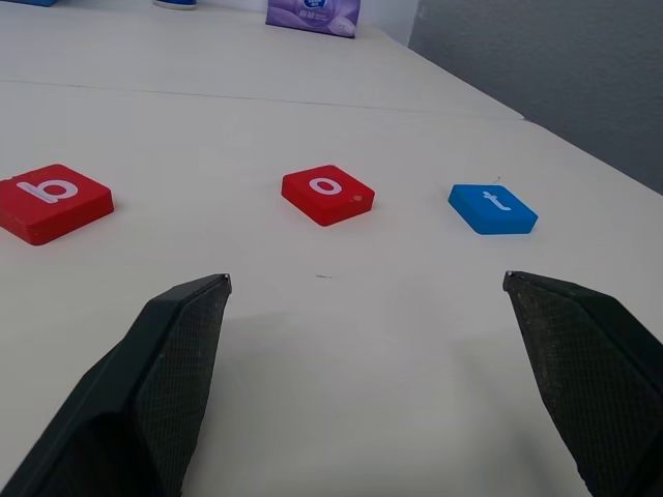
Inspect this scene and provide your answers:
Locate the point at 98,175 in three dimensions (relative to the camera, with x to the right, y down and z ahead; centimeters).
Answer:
(-10.1, -3.3, 18.0)

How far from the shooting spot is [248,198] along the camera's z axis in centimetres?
19.0

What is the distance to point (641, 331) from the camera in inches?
2.66

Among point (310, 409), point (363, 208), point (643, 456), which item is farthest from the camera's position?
point (363, 208)

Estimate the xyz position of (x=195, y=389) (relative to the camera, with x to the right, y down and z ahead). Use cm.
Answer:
(-2.5, 2.7, 7.8)

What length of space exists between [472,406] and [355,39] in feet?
2.014

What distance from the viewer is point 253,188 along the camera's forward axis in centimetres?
19.8

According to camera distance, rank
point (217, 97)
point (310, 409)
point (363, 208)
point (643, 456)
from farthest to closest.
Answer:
point (217, 97) → point (363, 208) → point (310, 409) → point (643, 456)

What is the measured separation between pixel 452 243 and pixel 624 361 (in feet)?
0.426

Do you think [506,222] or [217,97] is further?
[217,97]

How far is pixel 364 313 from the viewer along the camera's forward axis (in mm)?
140

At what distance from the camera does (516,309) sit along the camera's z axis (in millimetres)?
97

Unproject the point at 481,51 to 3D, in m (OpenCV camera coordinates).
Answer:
(0.240, -0.308, 0.629)

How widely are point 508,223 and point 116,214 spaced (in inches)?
7.02

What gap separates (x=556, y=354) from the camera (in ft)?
0.265

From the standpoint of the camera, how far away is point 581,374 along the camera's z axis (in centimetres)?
7.3

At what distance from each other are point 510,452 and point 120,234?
0.144 metres

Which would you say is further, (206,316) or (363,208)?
(363,208)

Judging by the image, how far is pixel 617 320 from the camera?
70mm

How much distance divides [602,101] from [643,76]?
0.047m

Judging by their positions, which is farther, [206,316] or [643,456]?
[206,316]

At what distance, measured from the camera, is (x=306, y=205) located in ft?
0.615

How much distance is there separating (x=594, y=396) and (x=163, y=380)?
7.3cm
